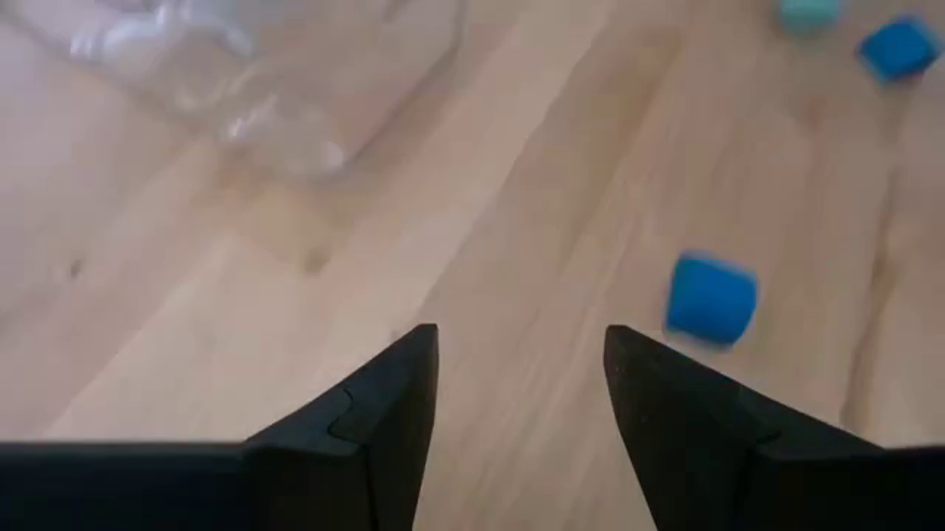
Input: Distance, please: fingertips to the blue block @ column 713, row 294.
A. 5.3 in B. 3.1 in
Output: A
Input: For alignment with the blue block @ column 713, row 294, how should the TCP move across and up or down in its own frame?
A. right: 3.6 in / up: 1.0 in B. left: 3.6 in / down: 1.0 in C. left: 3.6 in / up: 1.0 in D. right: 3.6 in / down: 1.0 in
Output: D
